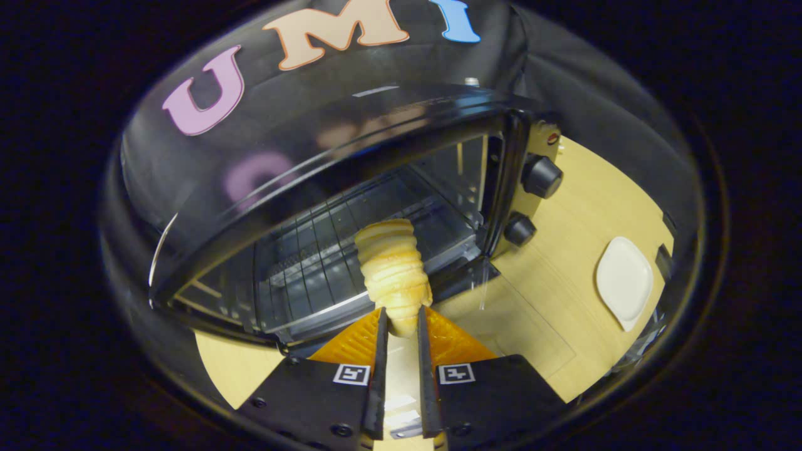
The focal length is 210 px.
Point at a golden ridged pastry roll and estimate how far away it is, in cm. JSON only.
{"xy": [393, 270], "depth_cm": 14.6}
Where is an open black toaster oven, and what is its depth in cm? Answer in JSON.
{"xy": [351, 207], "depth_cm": 29.1}
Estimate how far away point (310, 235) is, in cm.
27.1
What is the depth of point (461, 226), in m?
0.227
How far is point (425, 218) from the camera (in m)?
0.257
